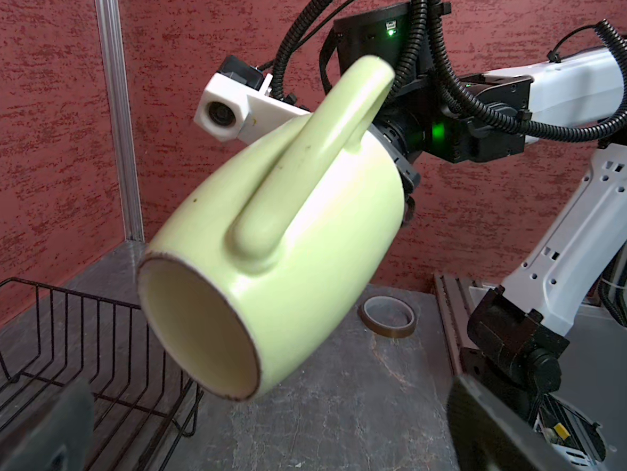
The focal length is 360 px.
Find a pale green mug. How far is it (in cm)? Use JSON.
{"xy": [263, 256], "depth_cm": 11.2}
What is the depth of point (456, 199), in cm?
70.7
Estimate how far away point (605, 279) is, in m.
0.641
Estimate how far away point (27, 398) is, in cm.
47.5
